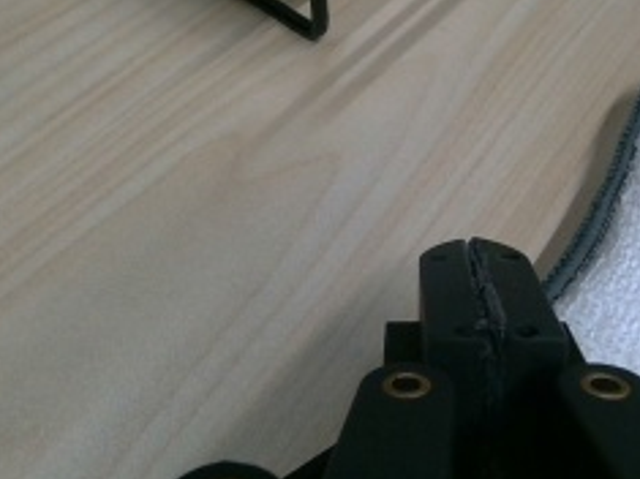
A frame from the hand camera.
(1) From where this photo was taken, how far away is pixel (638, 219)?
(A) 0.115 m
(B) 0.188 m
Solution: (A)
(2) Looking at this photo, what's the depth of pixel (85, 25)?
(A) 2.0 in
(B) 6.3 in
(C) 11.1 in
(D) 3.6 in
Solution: (B)
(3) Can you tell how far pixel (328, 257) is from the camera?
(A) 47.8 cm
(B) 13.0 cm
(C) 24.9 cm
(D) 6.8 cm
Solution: (B)
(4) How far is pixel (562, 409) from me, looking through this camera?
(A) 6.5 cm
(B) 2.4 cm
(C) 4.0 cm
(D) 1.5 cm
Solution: (A)
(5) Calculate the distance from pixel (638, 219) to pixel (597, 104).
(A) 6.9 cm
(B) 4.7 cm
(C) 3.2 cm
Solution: (B)
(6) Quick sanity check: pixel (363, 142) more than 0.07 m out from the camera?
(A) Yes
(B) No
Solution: (A)
